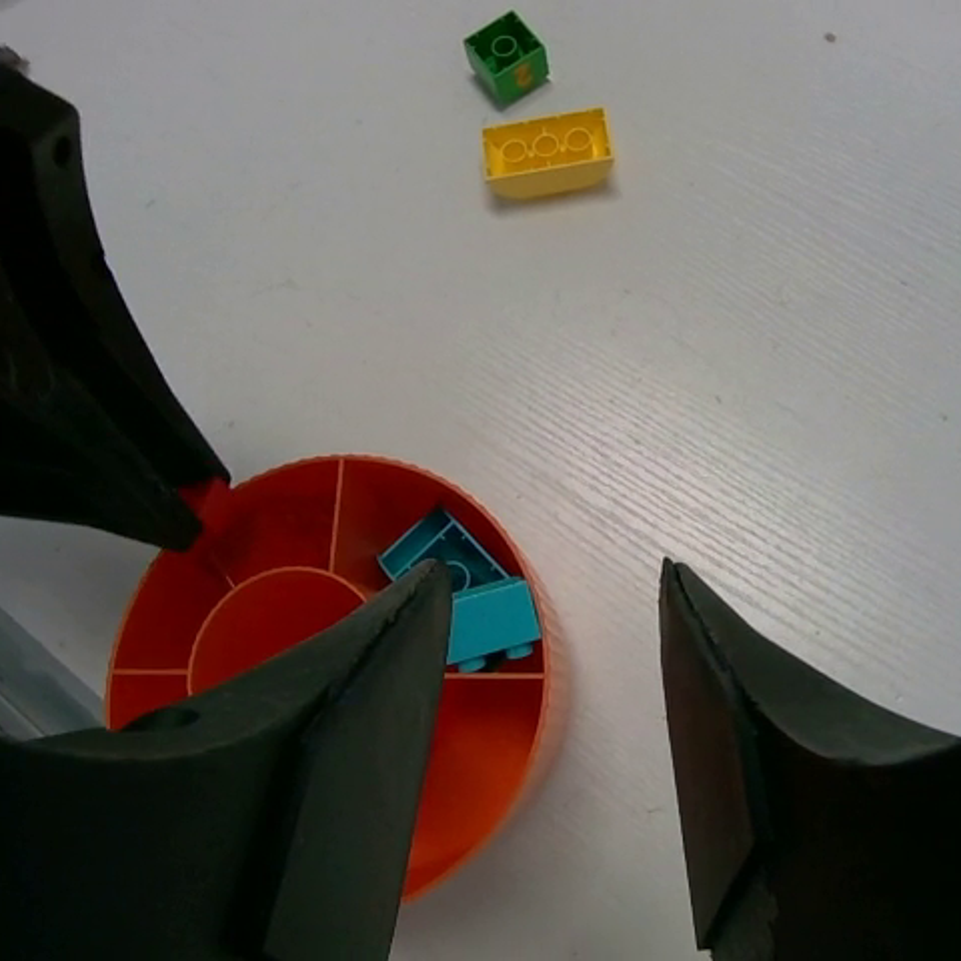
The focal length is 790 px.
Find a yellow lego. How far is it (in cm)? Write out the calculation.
Location: (543, 155)
Edges: (484, 167), (610, 144)
Apparent size = √((610 − 484)² + (167 − 144)²) = 128 px
True size ≈ 6.3 cm
Depth = focal length × true size / apparent size = 790 × 6.3 / 128 = 38.9 cm
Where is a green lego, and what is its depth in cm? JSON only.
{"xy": [503, 51], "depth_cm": 41.2}
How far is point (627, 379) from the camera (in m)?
0.370
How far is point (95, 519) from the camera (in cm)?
22.9
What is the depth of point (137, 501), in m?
0.225
